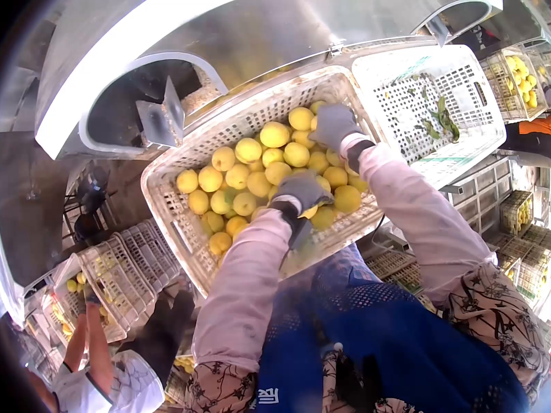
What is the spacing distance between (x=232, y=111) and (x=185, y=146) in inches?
4.89

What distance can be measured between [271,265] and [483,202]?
1984mm

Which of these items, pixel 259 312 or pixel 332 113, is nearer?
pixel 259 312

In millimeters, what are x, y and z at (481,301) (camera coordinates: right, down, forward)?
(197, 94, 114)

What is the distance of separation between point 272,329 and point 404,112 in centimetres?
78.5

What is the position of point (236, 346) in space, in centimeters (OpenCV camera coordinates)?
(-5.0, 15.6, 19.7)

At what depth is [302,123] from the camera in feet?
1.72

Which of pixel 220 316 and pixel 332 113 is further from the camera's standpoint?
pixel 332 113

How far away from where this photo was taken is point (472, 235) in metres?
0.17

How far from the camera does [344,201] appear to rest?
510 millimetres

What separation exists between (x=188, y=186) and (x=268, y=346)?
447 millimetres

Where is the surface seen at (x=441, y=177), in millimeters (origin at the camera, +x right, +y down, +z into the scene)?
(407, -77, 403)

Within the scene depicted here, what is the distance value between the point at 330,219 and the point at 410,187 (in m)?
0.28

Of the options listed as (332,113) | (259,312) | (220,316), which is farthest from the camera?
(332,113)

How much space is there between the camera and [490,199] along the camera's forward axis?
3.744 feet

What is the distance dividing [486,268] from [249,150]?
55.8 cm

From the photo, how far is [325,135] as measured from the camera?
43.0cm

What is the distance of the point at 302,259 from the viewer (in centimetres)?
44.7

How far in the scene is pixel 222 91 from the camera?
307 mm

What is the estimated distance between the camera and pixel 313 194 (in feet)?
1.40

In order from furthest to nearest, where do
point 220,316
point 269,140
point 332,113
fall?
point 269,140 > point 332,113 > point 220,316

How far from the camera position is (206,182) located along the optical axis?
1.863 ft
